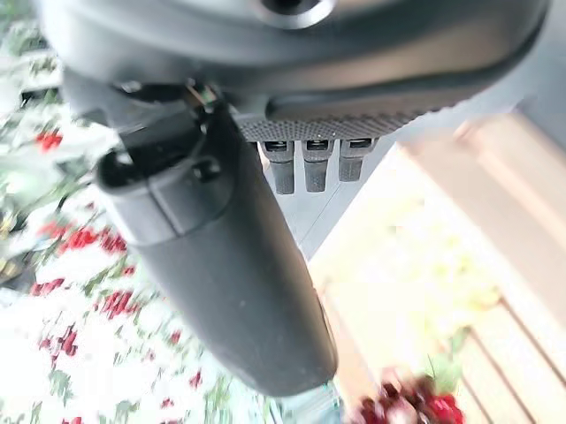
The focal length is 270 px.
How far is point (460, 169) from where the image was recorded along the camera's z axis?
205 millimetres

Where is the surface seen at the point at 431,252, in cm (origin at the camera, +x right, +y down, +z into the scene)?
(16.1, 3.7, 28.7)

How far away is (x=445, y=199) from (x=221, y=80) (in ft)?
0.627

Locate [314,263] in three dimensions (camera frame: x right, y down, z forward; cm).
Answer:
(4.2, 5.9, 34.4)

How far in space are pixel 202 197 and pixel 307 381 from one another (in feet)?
0.248

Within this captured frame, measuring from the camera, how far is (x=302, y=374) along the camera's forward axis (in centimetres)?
8.9

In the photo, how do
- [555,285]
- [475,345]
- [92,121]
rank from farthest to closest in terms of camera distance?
[475,345]
[555,285]
[92,121]

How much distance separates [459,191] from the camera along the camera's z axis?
19.5 centimetres

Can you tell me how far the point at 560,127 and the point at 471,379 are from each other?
0.918ft

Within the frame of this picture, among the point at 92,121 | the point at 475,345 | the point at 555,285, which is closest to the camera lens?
the point at 92,121

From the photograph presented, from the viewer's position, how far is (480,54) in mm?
46

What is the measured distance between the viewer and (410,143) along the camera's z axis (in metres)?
0.216

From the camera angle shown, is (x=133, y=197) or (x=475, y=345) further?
(x=475, y=345)

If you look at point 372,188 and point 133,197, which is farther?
point 372,188

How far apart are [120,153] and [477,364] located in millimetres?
390

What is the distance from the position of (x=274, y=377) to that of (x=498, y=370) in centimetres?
31.5

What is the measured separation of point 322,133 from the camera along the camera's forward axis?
0.085 metres

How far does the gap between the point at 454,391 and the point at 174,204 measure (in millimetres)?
390

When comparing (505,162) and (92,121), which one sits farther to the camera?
(505,162)

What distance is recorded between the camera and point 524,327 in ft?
0.780

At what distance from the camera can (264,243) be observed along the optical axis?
0.066 metres

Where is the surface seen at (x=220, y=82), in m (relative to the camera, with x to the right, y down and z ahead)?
(-0.011, -0.025, 0.050)

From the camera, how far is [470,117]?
243mm
